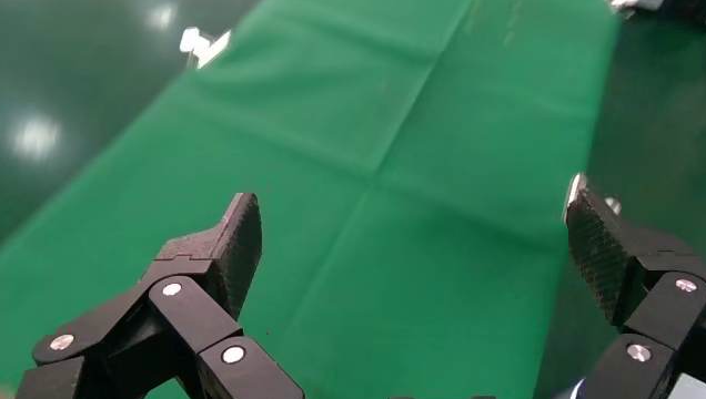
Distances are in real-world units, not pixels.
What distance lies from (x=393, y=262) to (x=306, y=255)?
10.1 cm

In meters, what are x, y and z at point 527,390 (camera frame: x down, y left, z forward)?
(0.201, -0.184, 0.501)

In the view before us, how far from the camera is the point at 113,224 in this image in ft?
1.865

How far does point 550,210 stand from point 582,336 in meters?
0.169

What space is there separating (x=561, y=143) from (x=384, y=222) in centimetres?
32.7

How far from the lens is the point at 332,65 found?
768mm

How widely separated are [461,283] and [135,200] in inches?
15.60

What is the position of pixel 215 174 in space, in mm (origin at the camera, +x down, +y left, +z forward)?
(-32, 171, 619)

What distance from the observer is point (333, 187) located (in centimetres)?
61.8

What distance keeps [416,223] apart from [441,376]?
0.184 meters

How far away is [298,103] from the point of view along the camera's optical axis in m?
0.712

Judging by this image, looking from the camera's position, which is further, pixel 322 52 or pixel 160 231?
pixel 322 52

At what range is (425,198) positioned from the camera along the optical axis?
24.57 inches

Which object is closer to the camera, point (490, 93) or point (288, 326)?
point (288, 326)

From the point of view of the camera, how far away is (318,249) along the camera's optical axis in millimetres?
569

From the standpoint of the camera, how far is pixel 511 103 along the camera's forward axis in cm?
75.7

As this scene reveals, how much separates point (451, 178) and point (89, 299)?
44.9 cm

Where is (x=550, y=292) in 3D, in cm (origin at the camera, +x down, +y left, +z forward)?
(11.1, -23.6, 56.6)

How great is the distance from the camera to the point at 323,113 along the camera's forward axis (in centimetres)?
70.6

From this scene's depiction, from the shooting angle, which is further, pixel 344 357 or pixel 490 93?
pixel 490 93

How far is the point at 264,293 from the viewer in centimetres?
53.5
